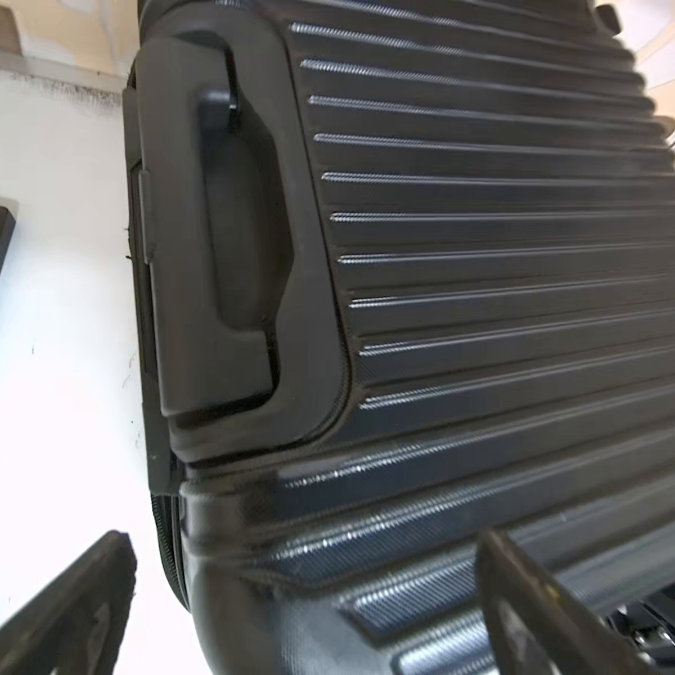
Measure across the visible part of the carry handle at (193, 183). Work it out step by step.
Actual size ~ 16.4 cm
Endpoints: (177, 38), (218, 406)
Apparent size = sqrt((218 - 177)**2 + (406 - 38)**2) = 370 px
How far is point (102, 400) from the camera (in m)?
0.301
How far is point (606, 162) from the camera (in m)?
0.239
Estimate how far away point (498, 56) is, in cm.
23.1
